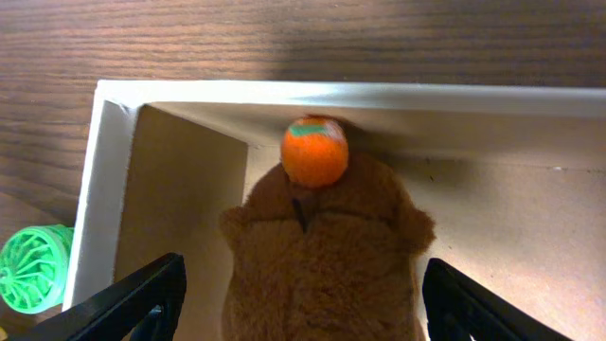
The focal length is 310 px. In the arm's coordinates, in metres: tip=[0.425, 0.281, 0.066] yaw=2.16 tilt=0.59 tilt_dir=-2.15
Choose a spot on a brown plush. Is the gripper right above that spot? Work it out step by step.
Brown plush: at (323, 285)
Going straight down, the gripper lands at: (299, 282)
Error right in the picture ≈ 0.008 m
Error up in the picture ≈ 0.002 m
Picture right, in the arm's axes = (cos(yaw), sin(yaw)) = (cos(2.16), sin(2.16)) = (-0.556, 0.831)
Picture up, in the arm's axes = (-sin(yaw), cos(yaw)) = (-0.831, -0.556)
Move = error right × picture right + error up × picture up = 0.008 × (-0.556, 0.831) + 0.002 × (-0.831, -0.556) = (-0.006, 0.006) m
Goal = tip + move = (0.425, 0.281) + (-0.006, 0.006) = (0.419, 0.287) m
Distance to move = √((-0.006)² + 0.006²) = 0.008 m
Lined up (within 0.02 m)? 0.008 < 0.02, so yes
